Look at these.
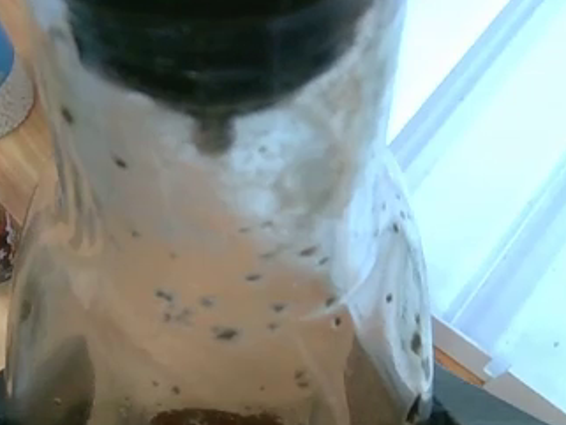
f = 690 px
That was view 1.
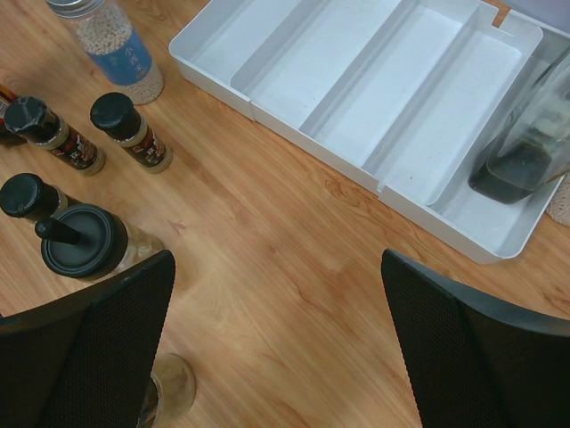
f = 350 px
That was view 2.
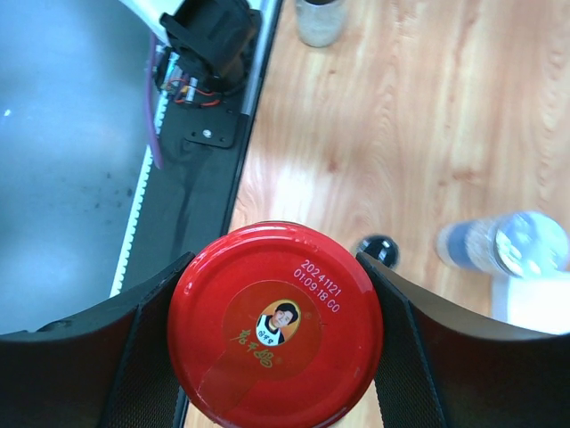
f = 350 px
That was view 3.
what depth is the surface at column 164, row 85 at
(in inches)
19.0 inches
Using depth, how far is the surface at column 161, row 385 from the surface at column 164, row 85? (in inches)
18.4 inches
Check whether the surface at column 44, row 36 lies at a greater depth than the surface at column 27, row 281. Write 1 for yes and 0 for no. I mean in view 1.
0
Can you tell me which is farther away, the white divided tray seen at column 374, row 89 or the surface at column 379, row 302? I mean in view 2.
the white divided tray seen at column 374, row 89
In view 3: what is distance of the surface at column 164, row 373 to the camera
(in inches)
3.9 inches
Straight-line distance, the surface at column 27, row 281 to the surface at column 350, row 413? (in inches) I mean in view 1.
1.7 inches
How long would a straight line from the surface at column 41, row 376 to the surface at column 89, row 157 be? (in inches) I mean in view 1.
1.3 inches
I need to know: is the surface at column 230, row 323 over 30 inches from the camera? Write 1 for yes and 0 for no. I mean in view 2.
0
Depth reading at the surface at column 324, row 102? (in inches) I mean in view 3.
18.4 inches
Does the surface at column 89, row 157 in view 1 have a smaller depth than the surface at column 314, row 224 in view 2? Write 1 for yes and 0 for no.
1
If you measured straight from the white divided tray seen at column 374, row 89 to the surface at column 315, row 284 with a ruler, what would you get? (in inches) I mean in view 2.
9.6 inches
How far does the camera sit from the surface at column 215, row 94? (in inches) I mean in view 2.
16.7 inches
